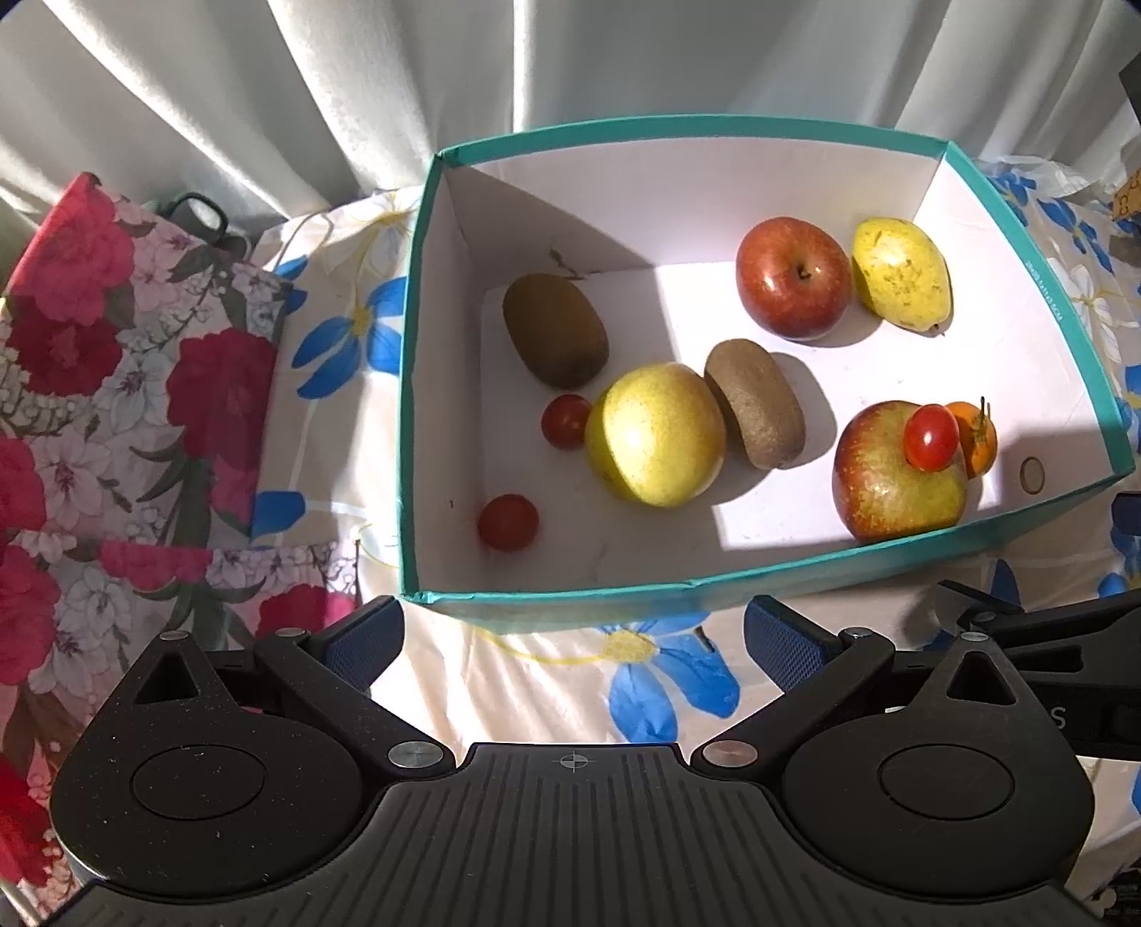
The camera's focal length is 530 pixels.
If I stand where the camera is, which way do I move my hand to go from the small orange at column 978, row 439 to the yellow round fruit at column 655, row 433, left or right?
Left.
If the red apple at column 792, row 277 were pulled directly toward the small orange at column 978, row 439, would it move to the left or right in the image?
Right.
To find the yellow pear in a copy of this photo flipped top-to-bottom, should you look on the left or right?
Right.
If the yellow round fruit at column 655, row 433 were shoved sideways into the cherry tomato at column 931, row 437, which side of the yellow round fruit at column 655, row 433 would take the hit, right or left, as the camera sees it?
Right.
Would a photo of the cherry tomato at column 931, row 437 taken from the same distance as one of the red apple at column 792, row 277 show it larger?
No.
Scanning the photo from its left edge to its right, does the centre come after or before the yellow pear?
Before.
